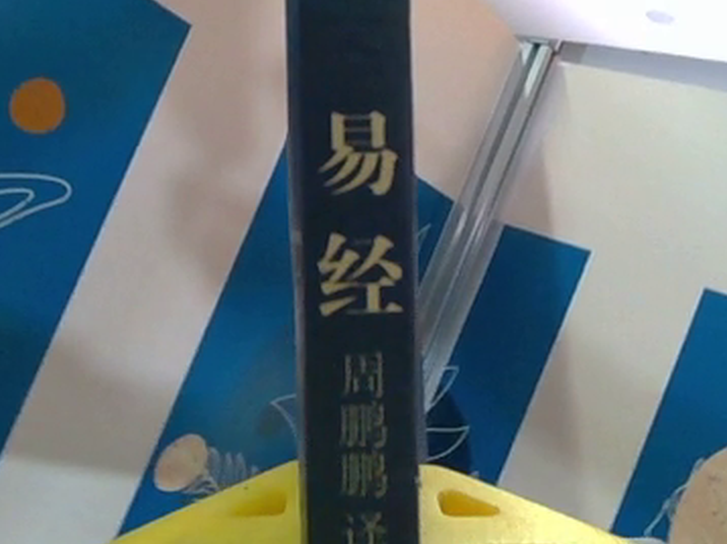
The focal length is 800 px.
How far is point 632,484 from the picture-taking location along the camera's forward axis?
0.71 m

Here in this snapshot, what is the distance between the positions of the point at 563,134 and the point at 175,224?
43.8 centimetres

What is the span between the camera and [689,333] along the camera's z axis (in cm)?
71.3

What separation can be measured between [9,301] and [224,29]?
9.28 inches

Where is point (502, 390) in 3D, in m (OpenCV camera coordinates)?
(0.137, 0.116, 0.798)

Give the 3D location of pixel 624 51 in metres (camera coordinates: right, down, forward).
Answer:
(1.131, -0.955, 3.400)

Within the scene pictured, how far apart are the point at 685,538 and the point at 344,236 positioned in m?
0.71

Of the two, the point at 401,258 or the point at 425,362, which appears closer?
the point at 401,258

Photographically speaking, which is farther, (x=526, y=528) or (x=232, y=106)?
(x=232, y=106)

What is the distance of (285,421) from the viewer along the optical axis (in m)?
0.74

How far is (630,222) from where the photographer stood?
0.77 meters

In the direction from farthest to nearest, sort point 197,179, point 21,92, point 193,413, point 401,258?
point 193,413 > point 197,179 > point 21,92 > point 401,258

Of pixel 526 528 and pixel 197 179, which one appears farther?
pixel 197 179

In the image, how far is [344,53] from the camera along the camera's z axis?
0.185ft

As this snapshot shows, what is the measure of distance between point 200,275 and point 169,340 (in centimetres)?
5.4

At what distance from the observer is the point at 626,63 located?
3404 millimetres

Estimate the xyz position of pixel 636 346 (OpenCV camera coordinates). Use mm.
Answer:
(249, 67, 736)

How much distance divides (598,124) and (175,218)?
1.489 ft

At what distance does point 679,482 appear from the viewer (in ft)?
2.27

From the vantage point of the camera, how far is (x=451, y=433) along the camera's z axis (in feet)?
2.69

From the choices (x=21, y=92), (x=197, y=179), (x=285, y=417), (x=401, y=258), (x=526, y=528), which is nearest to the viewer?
(x=401, y=258)

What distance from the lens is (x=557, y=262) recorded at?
2.618ft

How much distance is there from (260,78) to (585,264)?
1.226 ft
